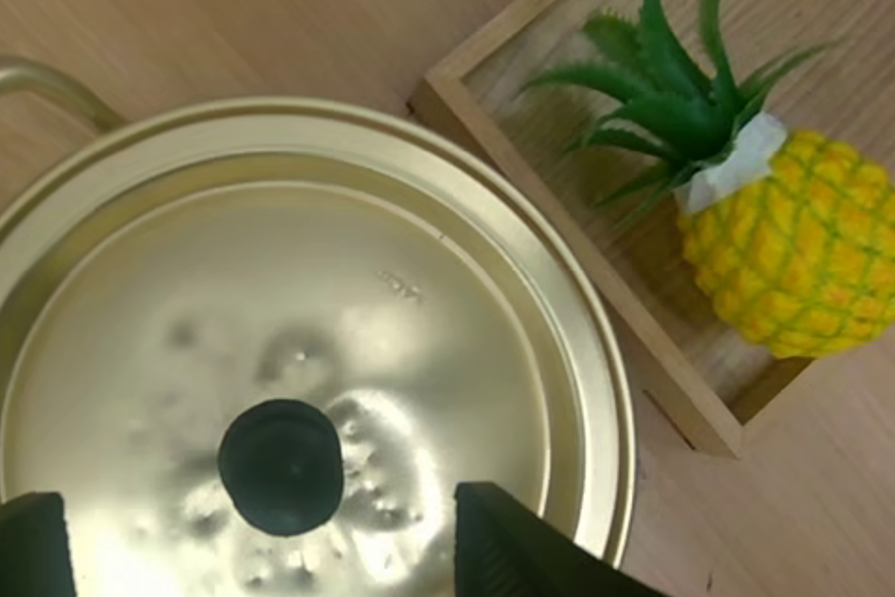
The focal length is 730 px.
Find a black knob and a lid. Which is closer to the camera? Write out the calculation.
Black knob: pixel (280, 465), depth ~ 14.5 cm
Lid: pixel (112, 381), depth ~ 17.2 cm
Compare the depths: 14.5 < 17.2
Closer to the camera: black knob
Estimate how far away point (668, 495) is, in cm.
26.2
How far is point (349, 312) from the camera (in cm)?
17.5
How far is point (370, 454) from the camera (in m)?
0.17
